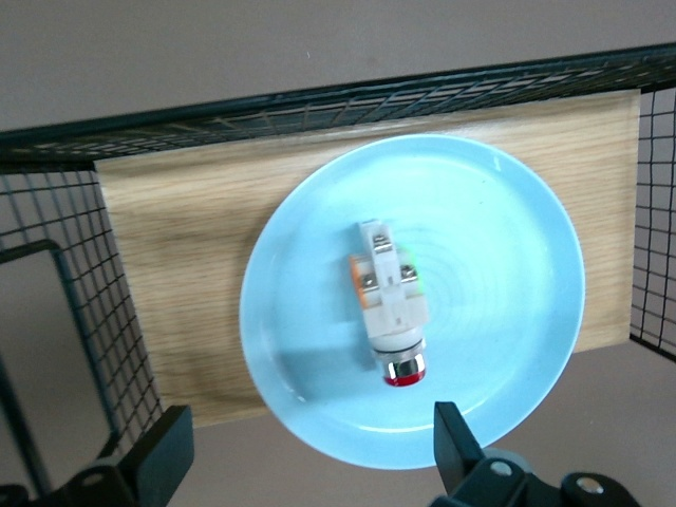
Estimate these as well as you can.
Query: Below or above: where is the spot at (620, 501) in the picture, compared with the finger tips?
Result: Below.
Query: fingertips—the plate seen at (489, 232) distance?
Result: Approximately 0.13 m.
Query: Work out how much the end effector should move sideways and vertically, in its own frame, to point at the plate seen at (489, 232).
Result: Right: 0.09 m and up: 0.07 m.
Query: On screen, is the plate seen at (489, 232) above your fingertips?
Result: Yes.
